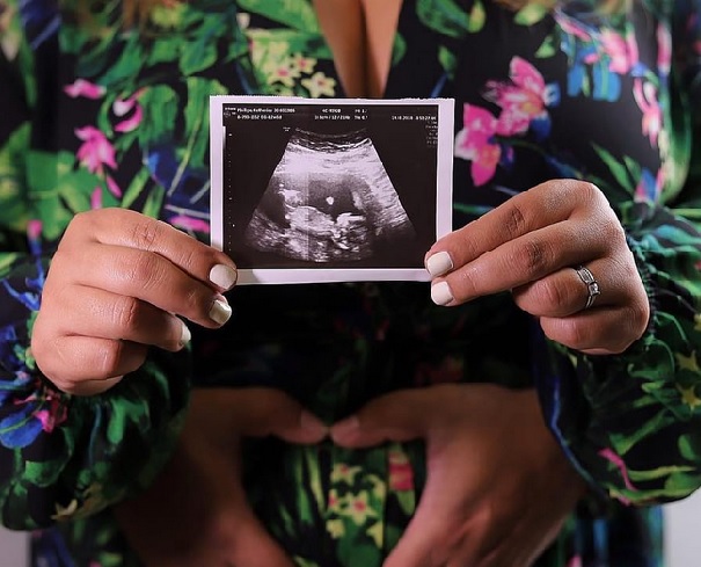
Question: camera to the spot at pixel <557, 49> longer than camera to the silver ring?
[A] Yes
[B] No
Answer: A

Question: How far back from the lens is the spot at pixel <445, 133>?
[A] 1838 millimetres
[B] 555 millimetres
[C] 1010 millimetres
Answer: B

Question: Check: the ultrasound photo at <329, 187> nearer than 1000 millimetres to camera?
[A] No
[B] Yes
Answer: B

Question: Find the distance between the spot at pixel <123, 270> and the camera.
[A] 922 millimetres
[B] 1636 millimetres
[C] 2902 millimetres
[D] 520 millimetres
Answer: D

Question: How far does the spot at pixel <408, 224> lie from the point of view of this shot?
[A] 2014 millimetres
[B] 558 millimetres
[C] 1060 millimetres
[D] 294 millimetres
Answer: B

